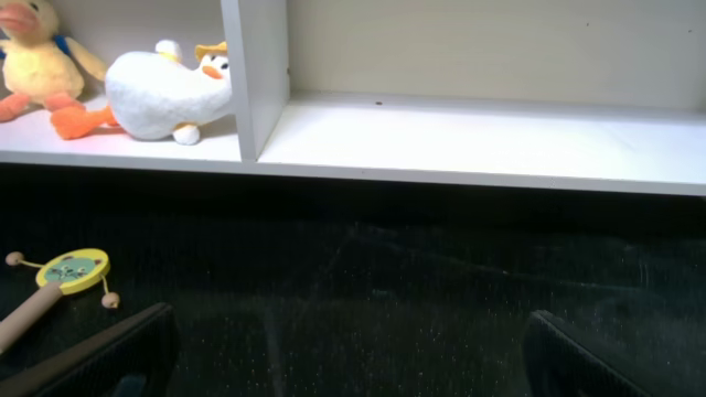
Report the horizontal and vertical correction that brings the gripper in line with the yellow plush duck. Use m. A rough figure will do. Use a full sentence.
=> The horizontal and vertical correction to target the yellow plush duck is 0.32 meters left and 0.02 meters up.
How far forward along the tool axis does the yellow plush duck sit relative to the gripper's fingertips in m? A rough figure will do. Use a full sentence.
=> The forward distance from the fingertips along the approach axis to the yellow plush duck is 0.30 meters.
